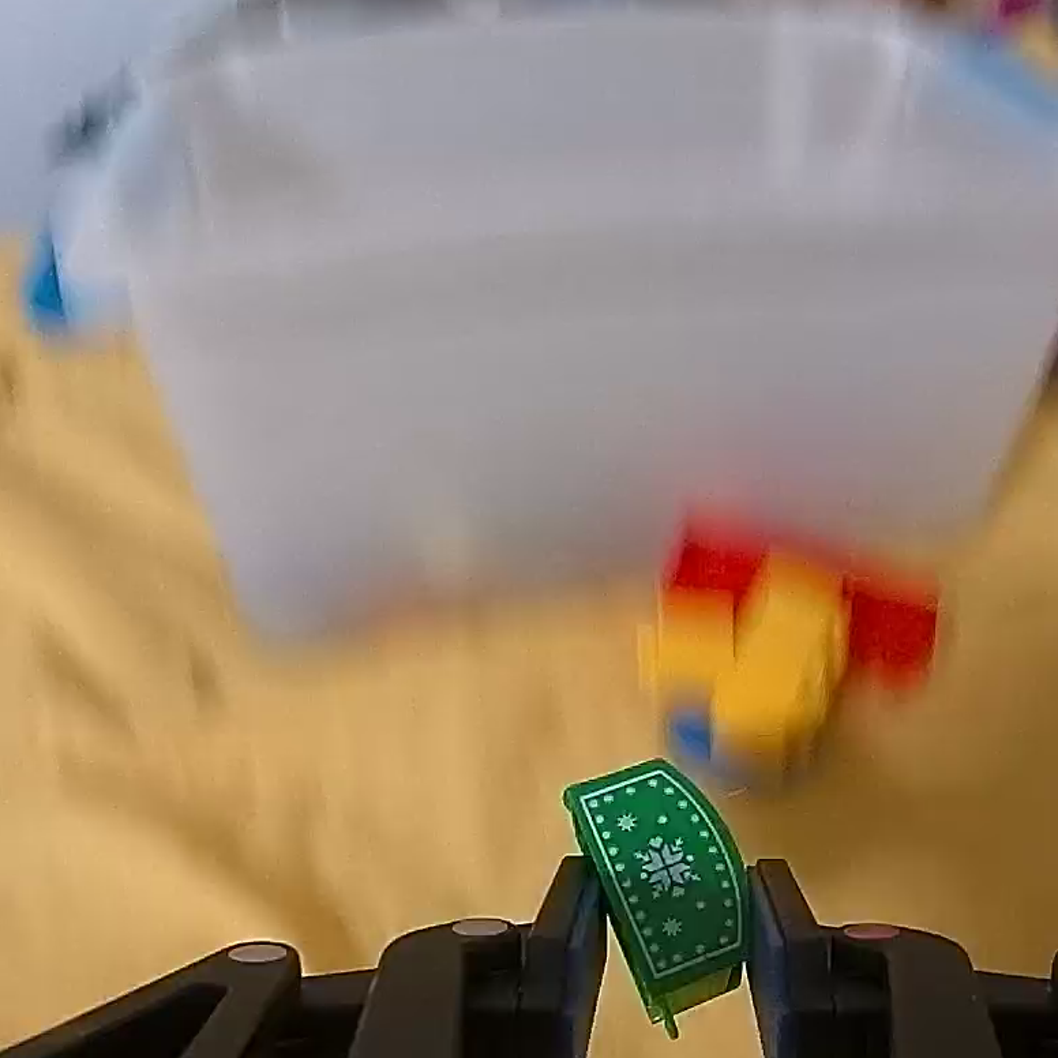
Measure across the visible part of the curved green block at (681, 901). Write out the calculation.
Actual size ≈ 3.3 cm
Endpoints: (627, 768), (720, 995)
Size in the image = √((720 - 627)² + (995 - 768)²) = 245 px
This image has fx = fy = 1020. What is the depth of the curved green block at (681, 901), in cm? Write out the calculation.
Depth = focal length · actual size / size in the image = 1020 · 3.3 / 245 = 13.7 cm
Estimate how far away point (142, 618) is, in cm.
26.3
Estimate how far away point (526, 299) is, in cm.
20.0
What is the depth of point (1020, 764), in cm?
24.7
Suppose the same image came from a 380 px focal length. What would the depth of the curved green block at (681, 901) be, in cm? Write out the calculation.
Depth = focal length · actual size / size in the image = 380 · 3.3 / 245 = 5.1 cm
